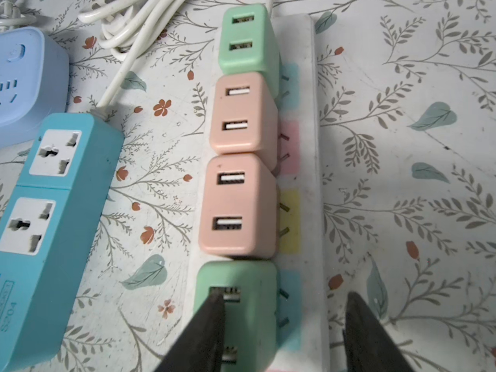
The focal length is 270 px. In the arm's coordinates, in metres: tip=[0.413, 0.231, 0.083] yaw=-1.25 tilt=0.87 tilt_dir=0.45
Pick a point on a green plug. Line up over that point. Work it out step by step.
Green plug: pixel (253, 326)
Spot straight below the gripper: (297, 296)
Gap right in the image ≈ -0.011 m
Gap up in the image ≈ -0.006 m
Image right, in the arm's axes = (cos(yaw), sin(yaw)) = (cos(-1.25), sin(-1.25)) = (0.315, -0.949)
Image up, in the arm's axes = (-sin(yaw), cos(yaw)) = (0.949, 0.315)
Move = gap right × image right + gap up × image up = -0.011 × (0.315, -0.949) + (-0.006) × (0.949, 0.315) = (-0.009, 0.009) m
Target = tip + move = (0.413, 0.231) + (-0.009, 0.009) = (0.404, 0.240) m
Distance to move = √((-0.009)² + 0.009²) = 0.013 m
Already lined up (within 0.02 m)? 0.013 < 0.02, so yes
